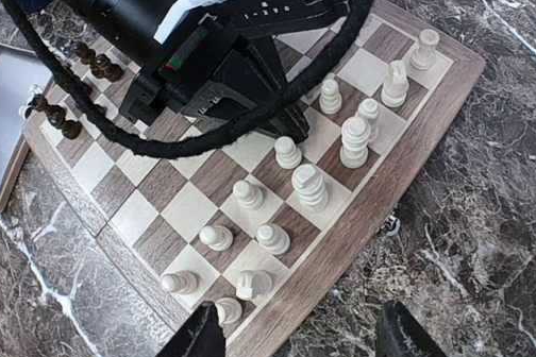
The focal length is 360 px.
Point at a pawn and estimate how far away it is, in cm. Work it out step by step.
Location: (288, 154)
Endpoints: (288, 136), (288, 168)
Span in the image = 168 - 136 = 32 px
Physical span ≈ 2.1 cm
Distance = focal length · physical span / span in the image = 360 · 2.1 / 32 = 23.6 cm
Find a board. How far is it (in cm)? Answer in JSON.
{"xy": [146, 207], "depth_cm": 23.3}
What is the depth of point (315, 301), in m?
0.201
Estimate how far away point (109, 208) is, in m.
0.235
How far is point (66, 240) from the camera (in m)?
0.254
